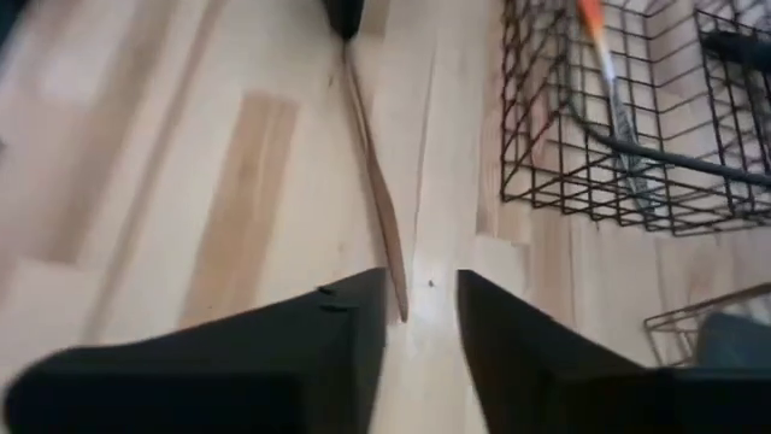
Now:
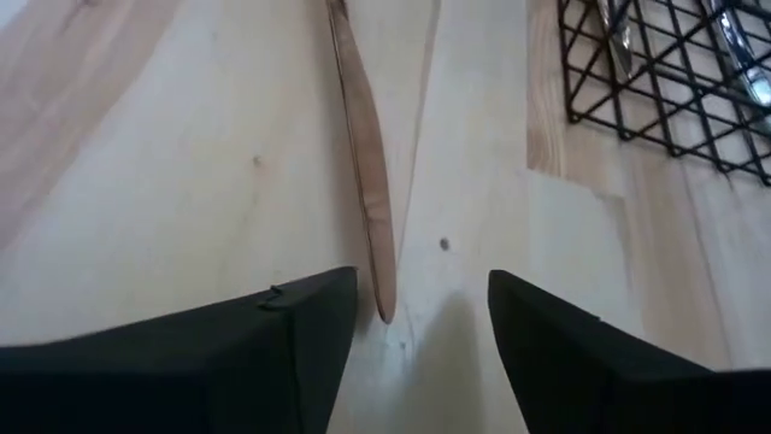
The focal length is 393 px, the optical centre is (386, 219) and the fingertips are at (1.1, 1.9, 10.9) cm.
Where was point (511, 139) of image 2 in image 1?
[467, 216]
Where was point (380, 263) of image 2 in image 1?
[400, 291]
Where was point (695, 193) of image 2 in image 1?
[574, 236]
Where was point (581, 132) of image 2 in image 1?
[509, 205]
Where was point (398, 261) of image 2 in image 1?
[410, 297]
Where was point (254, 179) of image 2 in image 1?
[339, 259]
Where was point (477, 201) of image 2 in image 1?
[448, 257]
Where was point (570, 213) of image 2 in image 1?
[497, 257]
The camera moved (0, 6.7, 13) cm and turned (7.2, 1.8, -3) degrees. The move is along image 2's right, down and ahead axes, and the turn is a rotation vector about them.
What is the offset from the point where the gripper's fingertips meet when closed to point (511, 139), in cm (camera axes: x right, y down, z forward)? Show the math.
Match in image 1: (467, 216)
Lens distortion: small
With the camera's turn undone = (467, 216) rotated by (-7.2, -1.8, 3) degrees = (454, 269)
Parallax in y = 269 − 139 = 130 px
Pixels from centre = 269 − 219 = 50 px
Depth = (focal length × move down − pixels from centre × move ahead) / parallax = (393 × 6.7 − 50 × 13) / 130 = (2633.1 − 650) / 130 = 1983.1 / 130 = 15.3 cm
Right of the camera = (x − centre x) × depth / focal length = (511 − 386) × 15.3 / 393 = 4.9 cm
Down from the camera = (y − centre y) × depth / focal length = (139 − 219) × 15.3 / 393 = -3.1 cm
Offset = (right, down, depth) − fingertips = (4.9, -3.1, 15.3) − (1.1, 1.9, 10.9) = (3.8, -5.0, 4.4) cm
Between the fingers? no
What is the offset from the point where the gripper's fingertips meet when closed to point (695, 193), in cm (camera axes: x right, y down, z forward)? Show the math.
Match in image 1: (574, 236)
Lens distortion: small
With the camera's turn undone = (574, 236) rotated by (-7.2, -1.8, 3) degrees = (559, 295)
Parallax in x = 559 − 695 = -136 px
Pixels from centre = 559 − 386 = 173 px
Depth = (focal length × move right − pixels from centre × move ahead) / parallax = (393 × 0 − 173 × 13) / (-136) = (0 − 2249) / (-136) = -2249 / (-136) = 16.5 cm
Right of the camera ≈ 13.2 cm
Down from the camera ≈ -1.1 cm
Offset = (right, down, depth) − fingertips = (13.2, -1.1, 16.5) − (1.1, 1.9, 10.9) = (12.1, -3.0, 5.6) cm
Between the fingers? no
